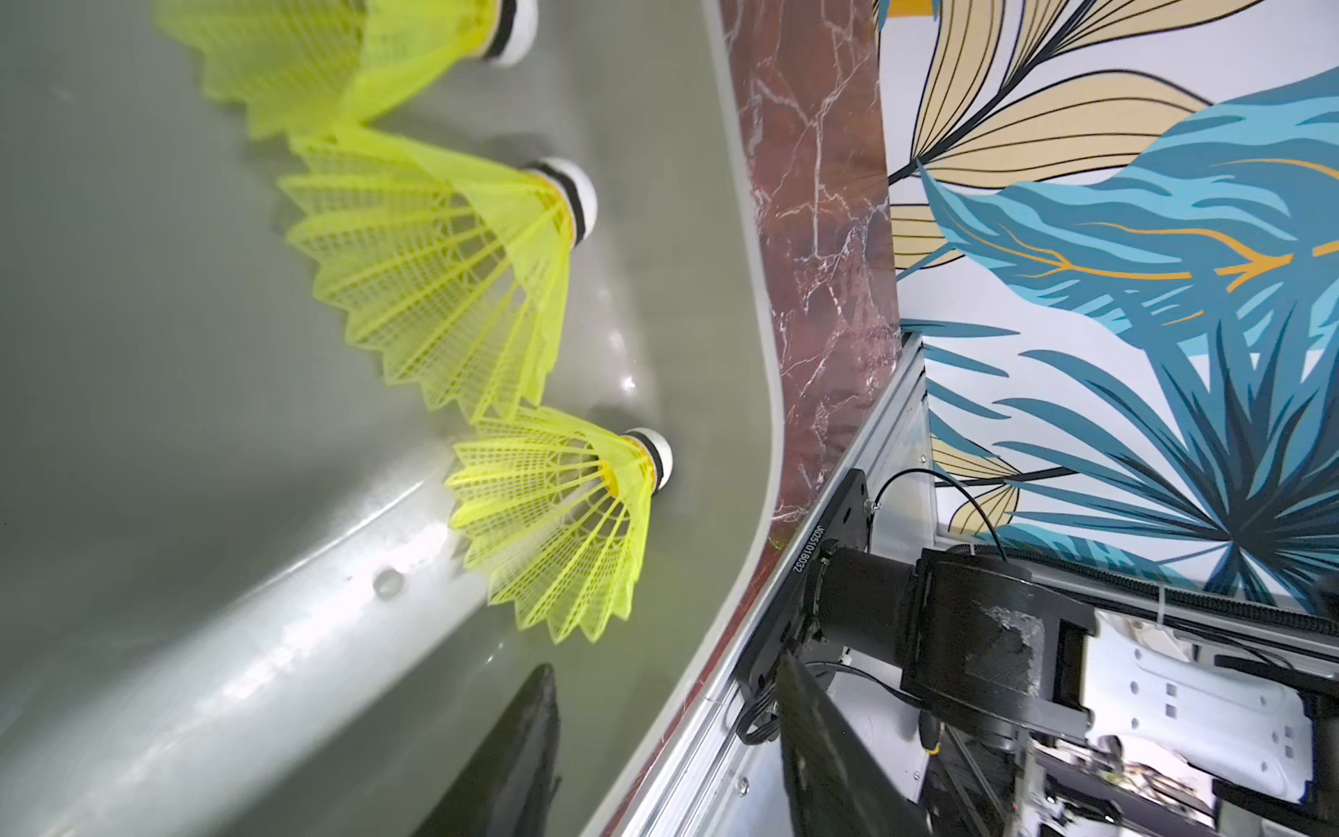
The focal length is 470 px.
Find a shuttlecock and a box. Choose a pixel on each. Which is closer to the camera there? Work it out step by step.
Shuttlecock: at (565, 520), depth ≈ 17.1 cm
Box: at (180, 436), depth ≈ 10.1 cm
Comparison: 10.1 < 17.1
Answer: box
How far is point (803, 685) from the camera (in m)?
0.084
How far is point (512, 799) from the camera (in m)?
0.068
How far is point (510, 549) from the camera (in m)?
0.158
